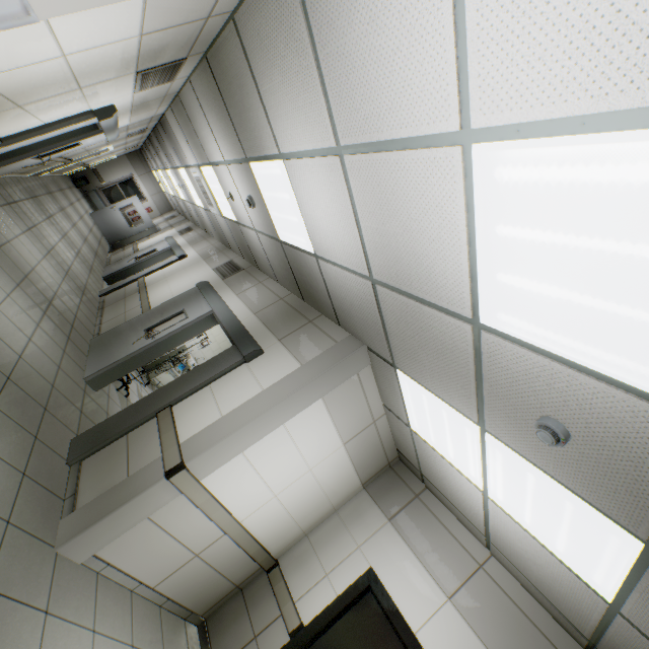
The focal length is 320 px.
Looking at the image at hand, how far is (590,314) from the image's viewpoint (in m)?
1.30

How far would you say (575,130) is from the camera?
41.2 inches

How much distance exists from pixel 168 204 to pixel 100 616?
59.7ft

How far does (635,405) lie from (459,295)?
0.89 metres

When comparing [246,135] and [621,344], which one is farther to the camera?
[246,135]

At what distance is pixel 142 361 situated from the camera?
17.1 ft

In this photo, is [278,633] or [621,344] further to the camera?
[278,633]

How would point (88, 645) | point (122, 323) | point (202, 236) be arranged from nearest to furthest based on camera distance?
point (88, 645), point (122, 323), point (202, 236)

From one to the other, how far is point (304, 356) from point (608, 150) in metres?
3.15

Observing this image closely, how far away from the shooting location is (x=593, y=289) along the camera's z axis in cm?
124

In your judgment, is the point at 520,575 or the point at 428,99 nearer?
the point at 428,99

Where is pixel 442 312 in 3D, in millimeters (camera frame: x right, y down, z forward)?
(775, -77, 2129)

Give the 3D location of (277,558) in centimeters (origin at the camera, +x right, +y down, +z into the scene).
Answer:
(-62, 310, 430)

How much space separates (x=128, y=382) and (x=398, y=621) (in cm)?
555

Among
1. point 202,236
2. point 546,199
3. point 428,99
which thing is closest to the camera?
point 546,199

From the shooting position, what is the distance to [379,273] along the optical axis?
2533 mm

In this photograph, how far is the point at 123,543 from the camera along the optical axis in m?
3.03

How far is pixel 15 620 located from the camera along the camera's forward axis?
6.95 feet

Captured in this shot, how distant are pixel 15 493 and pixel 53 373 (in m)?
1.97

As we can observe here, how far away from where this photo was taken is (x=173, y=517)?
321cm

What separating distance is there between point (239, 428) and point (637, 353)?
2.94m

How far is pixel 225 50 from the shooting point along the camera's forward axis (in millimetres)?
2777

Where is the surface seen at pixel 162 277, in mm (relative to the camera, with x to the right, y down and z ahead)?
(-4019, -1172, 8062)
